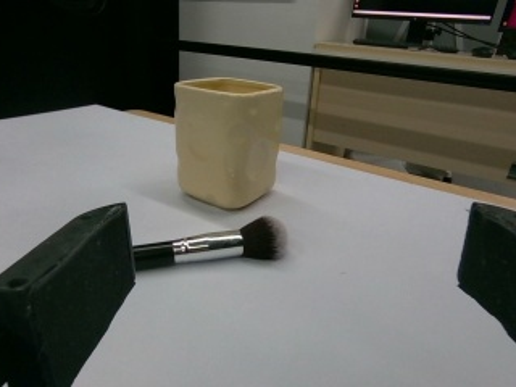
The real-world width of the cup is close to 9.7 centimetres.
Going straight from the cup located at [229, 108] to the makeup brush located at [255, 242] covers 11.1 centimetres.
